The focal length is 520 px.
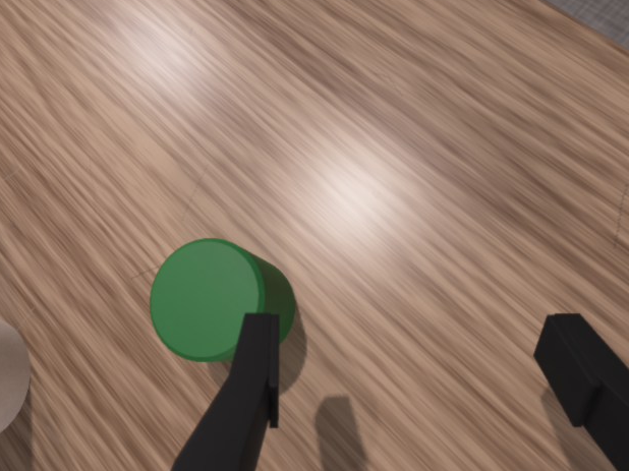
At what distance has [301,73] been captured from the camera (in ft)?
0.669

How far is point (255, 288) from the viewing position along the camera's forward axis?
0.148 metres

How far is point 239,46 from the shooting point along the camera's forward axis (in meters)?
0.213

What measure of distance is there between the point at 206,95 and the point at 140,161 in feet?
0.125

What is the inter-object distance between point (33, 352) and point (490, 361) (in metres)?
0.171

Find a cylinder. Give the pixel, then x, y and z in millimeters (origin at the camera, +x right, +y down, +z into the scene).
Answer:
(215, 298), at (-29, 18, 150)

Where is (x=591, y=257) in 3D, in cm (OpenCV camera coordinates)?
(8.8, 0.7, 16.9)

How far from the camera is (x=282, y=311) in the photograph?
0.550ft

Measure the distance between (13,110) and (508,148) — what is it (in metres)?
0.211

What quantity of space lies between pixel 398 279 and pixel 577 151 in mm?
73

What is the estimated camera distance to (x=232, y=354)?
0.486ft

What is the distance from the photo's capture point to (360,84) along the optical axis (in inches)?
7.79

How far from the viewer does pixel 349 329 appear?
0.589ft

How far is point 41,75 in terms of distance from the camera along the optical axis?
23.1cm

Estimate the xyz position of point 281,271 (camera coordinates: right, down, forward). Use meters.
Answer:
(-0.012, 0.013, 0.189)
